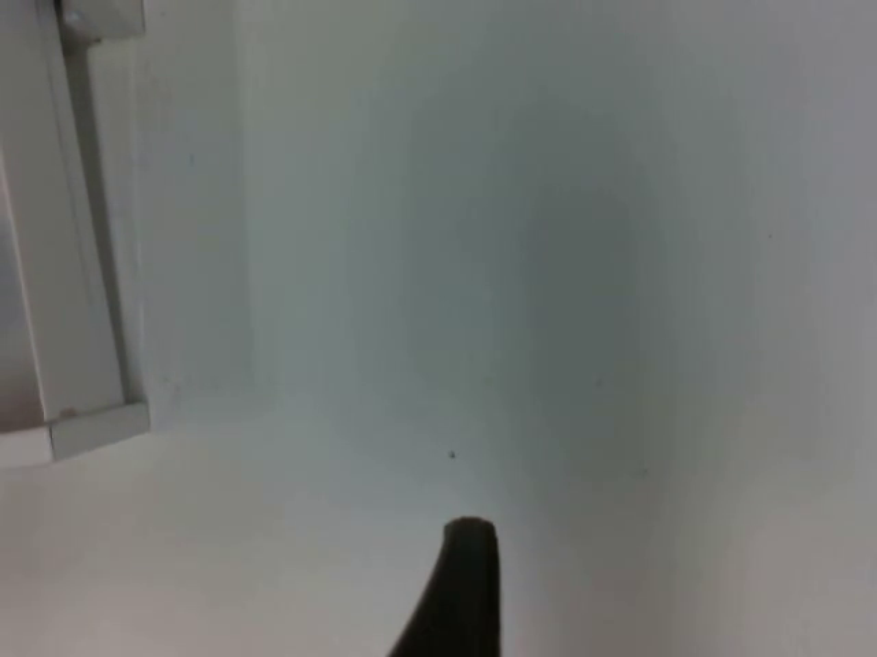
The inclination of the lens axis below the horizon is 82°.
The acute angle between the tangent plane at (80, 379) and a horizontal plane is 84°.
